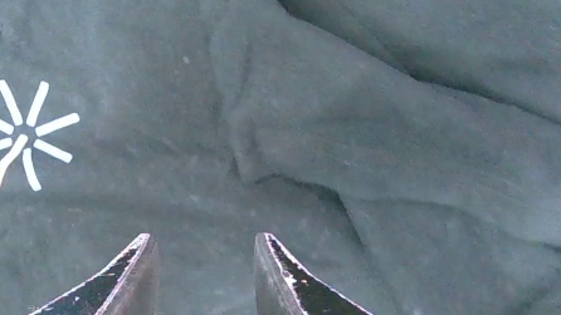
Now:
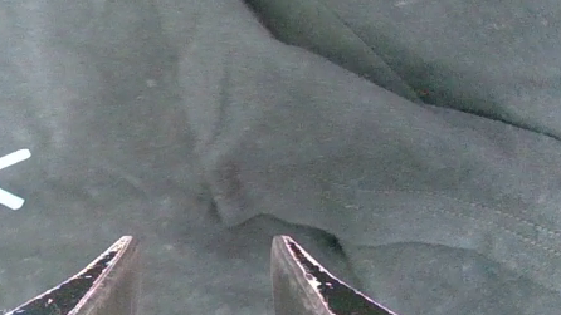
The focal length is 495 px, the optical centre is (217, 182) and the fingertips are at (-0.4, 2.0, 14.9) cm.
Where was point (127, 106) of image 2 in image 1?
[165, 78]
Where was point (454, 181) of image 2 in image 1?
[436, 141]
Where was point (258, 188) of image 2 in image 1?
[272, 149]
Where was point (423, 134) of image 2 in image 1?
[409, 100]
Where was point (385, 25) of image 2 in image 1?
[383, 14]
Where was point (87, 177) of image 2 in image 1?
[128, 137]
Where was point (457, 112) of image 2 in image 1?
[440, 86]
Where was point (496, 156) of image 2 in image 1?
[472, 123]
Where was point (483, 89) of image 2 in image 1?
[463, 68]
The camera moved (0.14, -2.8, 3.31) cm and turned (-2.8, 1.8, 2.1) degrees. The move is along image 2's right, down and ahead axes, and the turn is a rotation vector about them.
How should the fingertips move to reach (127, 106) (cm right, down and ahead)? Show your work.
Match in image 1: (165, 78)
Lens distortion: small
With the camera's turn undone = (165, 78) rotated by (2.8, -1.8, -2.1) degrees = (144, 54)
Shift in y = 54 − 106 = -52 px
Pixels from centre = 54 − 182 = -128 px
Depth = (focal length × move down − pixels from centre × move ahead) / shift = (495 × (-2.8) − (-128) × 3.31) / (-52) = (-1386 − (-423.68)) / (-52) = -962.32 / (-52) = 18.5 cm
Right of the camera = (x − centre x) × depth / focal length = (127 − 217) × 18.5 / 495 = -3.4 cm
Down from the camera = (y − centre y) × depth / focal length = (106 − 182) × 18.5 / 495 = -2.8 cm
From the fingertips = (right, down, depth) − fingertips = (-3.4, -2.8, 18.5) − (-0.4, 2.0, 14.9) = (-3.0, -4.8, 3.6) cm
Between the fingers? no
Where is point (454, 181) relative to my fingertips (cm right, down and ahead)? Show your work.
Match in image 1: (436, 141)
Lens distortion: small
With the camera's turn undone = (436, 141) rotated by (2.8, -1.8, -2.1) degrees = (417, 110)
Shift in y = 110 − 181 = -71 px
Pixels from centre = 110 − 182 = -72 px
Depth = (focal length × move down − pixels from centre × move ahead) / shift = (495 × (-2.8) − (-72) × 3.31) / (-71) = (-1386 − (-238.32)) / (-71) = -1147.68 / (-71) = 16.2 cm
Right of the camera = (x − centre x) × depth / focal length = (454 − 217) × 16.2 / 495 = 7.8 cm
Down from the camera = (y − centre y) × depth / focal length = (181 − 182) × 16.2 / 495 = 0.0 cm
From the fingertips = (right, down, depth) − fingertips = (7.8, 0.0, 16.2) − (-0.4, 2.0, 14.9) = (8.2, -2.0, 1.3) cm
Between the fingers? no
